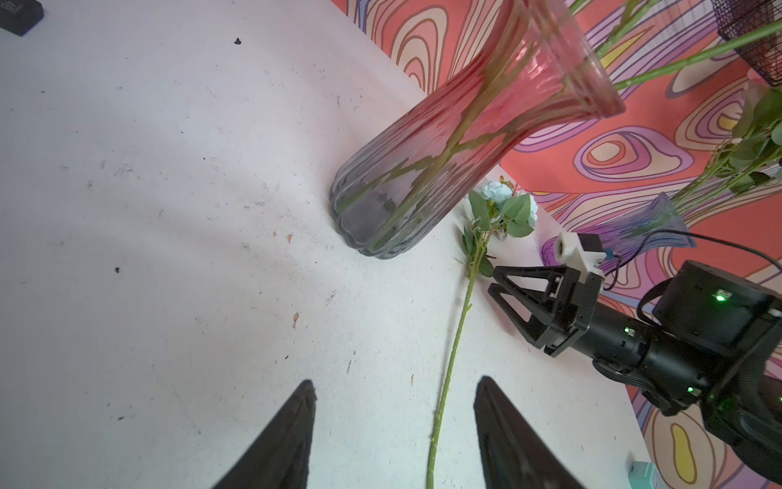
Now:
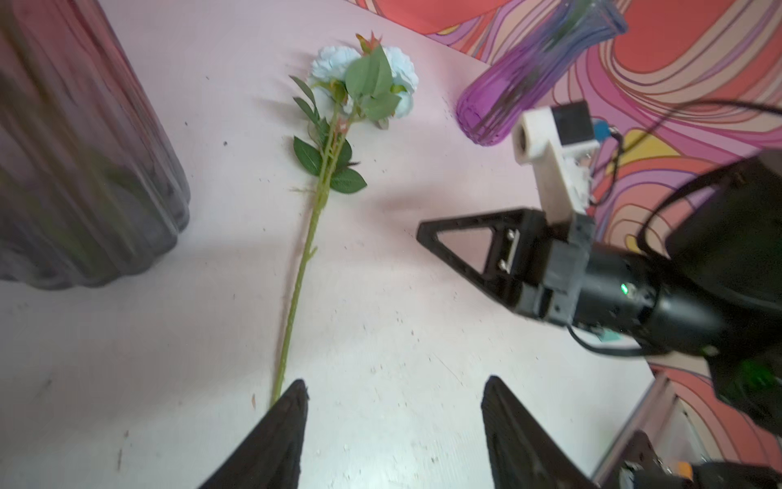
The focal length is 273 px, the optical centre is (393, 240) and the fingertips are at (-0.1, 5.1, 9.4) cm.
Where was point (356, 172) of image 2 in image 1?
[492, 264]
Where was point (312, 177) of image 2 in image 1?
[466, 256]
